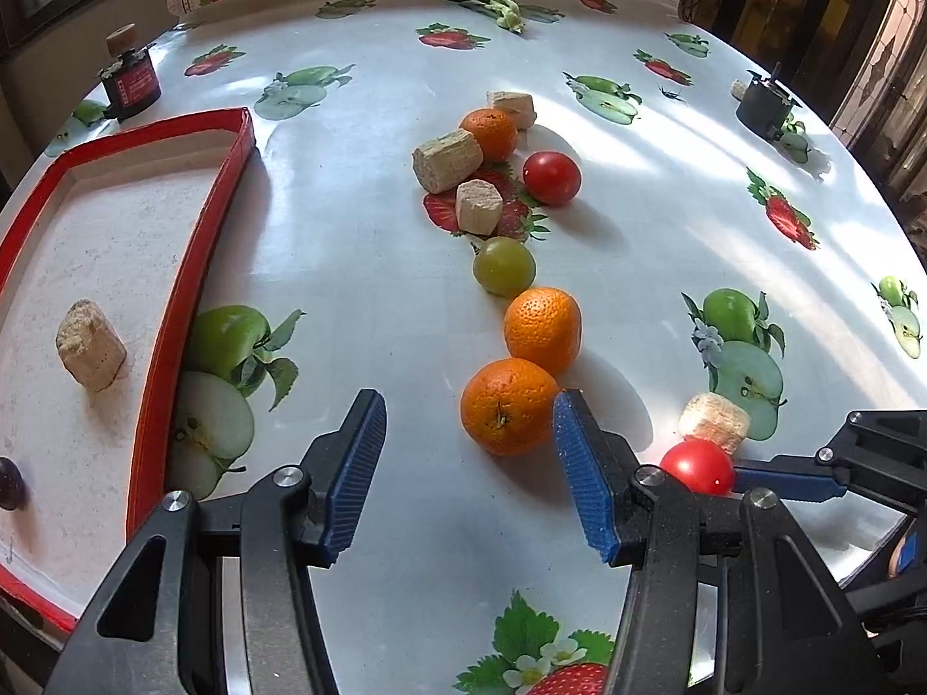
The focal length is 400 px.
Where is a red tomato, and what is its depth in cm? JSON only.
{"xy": [552, 176], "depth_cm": 20.9}
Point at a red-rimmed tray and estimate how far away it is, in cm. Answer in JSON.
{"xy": [127, 212], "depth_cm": 19.3}
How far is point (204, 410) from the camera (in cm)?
14.0
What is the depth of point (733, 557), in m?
0.058
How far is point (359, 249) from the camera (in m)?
0.196
